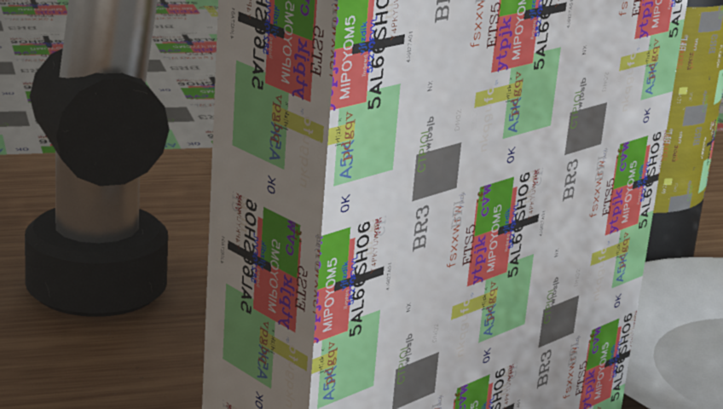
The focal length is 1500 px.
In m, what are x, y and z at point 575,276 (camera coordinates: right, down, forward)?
(0.087, 0.029, 0.607)

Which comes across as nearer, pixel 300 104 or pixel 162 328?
pixel 300 104

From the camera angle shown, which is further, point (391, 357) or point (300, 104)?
point (391, 357)

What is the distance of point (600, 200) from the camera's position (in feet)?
1.97

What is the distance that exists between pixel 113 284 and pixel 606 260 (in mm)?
249

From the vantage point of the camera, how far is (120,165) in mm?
715

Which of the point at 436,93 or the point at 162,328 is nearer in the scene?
the point at 436,93

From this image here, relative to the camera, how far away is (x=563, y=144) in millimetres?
570

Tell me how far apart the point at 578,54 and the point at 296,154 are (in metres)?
0.13

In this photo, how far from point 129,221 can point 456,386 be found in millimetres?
235

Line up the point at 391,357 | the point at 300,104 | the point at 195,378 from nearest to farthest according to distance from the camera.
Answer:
1. the point at 300,104
2. the point at 391,357
3. the point at 195,378

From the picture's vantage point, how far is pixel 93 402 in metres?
0.66

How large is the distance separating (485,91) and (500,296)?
3.52 inches

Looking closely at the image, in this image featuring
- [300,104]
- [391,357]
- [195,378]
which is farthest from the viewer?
[195,378]

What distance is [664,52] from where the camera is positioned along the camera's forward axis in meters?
0.60

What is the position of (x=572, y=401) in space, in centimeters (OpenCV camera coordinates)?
(9.0, 8.4, 63.7)

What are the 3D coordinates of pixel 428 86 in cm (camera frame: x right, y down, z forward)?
(2.3, -4.0, 50.4)

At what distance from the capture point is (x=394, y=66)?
1.604 ft

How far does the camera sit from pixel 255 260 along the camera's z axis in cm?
52.0

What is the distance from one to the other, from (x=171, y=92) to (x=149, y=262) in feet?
9.42

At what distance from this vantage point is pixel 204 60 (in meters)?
3.82

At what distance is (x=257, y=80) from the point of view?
0.50m

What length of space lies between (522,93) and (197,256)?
31.6 centimetres
